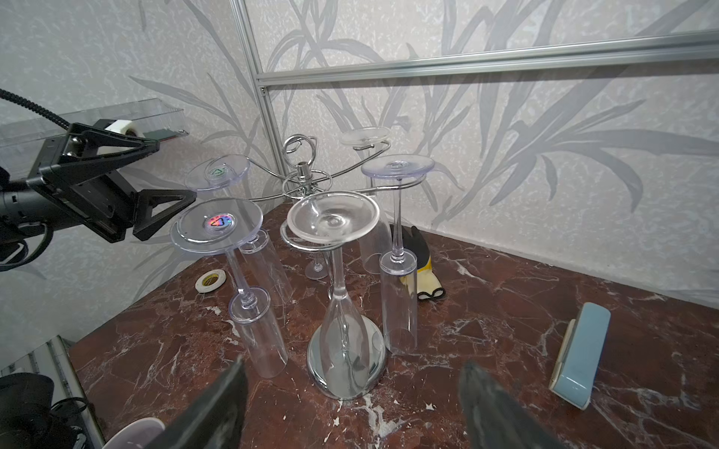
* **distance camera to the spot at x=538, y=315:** 19in
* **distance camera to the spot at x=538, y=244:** 24in
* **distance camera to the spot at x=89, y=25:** 21in
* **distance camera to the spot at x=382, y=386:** 16in
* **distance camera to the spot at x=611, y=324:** 17in
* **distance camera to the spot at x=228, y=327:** 21in
